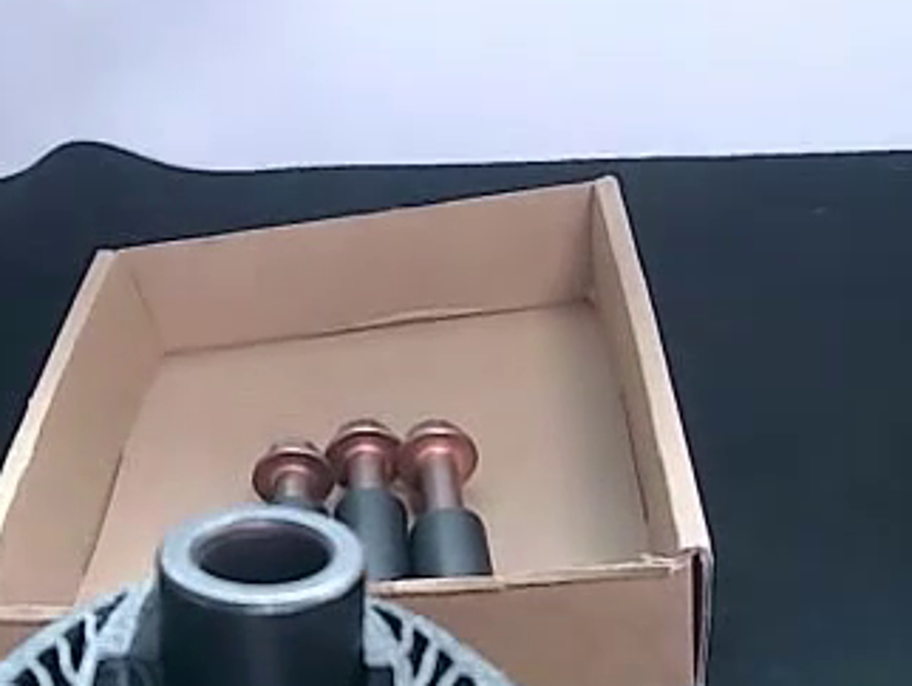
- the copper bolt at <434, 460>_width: 1.8 centimeters
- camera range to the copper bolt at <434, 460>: 31.7 centimeters
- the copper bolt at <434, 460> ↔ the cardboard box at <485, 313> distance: 8.2 centimeters
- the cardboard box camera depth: 38.3 centimeters
